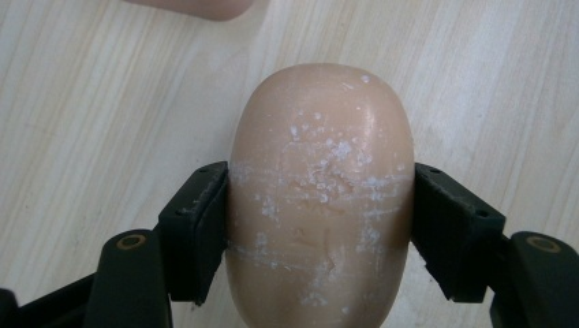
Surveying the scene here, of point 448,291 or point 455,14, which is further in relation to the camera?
point 455,14

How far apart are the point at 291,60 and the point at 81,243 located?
0.148 meters

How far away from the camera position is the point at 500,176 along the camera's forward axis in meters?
0.150

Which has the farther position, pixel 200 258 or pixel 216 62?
pixel 216 62

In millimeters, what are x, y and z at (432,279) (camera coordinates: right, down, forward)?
(73, 59, 151)

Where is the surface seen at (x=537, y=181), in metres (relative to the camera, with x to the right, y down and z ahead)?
(0.126, 0.009, 0.149)

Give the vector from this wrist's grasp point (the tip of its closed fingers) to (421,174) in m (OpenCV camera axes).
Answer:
(0.029, -0.004, -0.026)

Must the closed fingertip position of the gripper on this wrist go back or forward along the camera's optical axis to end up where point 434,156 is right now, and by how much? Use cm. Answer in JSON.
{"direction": "forward", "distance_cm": 3.8}

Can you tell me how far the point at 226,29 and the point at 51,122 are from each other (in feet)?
0.353

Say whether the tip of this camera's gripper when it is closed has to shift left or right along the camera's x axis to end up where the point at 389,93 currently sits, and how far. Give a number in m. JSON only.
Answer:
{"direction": "right", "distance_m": 0.019}

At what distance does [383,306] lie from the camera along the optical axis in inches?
3.13

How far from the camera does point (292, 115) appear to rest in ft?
0.249

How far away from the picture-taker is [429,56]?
0.154 m

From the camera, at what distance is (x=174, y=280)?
2.76 inches

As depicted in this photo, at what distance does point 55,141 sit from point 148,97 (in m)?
0.056

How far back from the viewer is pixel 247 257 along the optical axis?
77 millimetres

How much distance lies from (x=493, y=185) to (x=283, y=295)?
0.434ft

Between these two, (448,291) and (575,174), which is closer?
(448,291)

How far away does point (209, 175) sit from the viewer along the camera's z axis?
3.38 inches

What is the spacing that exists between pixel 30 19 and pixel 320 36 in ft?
0.523

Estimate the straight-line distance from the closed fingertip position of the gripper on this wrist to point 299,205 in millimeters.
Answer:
41

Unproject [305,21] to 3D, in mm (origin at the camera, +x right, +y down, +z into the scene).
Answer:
(8, -76, 157)

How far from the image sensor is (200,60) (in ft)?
0.519

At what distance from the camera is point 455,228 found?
7.2 cm

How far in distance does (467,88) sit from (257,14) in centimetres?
11.7
